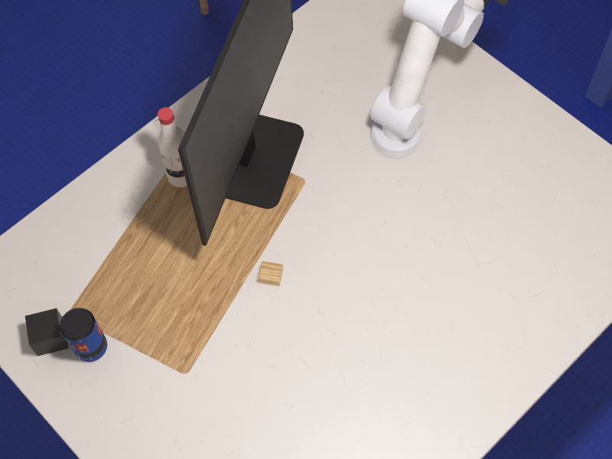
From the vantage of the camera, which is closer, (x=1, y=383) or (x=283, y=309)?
(x=283, y=309)

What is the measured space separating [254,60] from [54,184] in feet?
4.587

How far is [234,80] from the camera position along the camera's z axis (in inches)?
69.64

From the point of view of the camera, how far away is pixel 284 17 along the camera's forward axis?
2020 mm

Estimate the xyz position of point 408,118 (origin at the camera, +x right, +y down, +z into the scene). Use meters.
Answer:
(0.211, -0.227, 1.988)

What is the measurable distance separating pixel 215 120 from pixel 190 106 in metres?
0.475

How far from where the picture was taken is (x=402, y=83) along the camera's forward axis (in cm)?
195.5

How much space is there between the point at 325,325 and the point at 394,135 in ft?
1.445

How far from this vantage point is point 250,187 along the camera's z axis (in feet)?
6.748

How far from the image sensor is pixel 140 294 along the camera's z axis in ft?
6.419

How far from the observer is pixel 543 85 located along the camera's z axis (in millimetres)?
3207

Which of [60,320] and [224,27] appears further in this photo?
[224,27]

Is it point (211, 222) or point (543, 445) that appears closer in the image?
point (211, 222)

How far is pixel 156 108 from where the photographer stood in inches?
125.90

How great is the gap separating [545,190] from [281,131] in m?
0.581

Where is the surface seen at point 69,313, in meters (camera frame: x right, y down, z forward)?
(-0.442, 0.156, 1.810)

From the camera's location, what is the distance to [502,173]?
2.074m
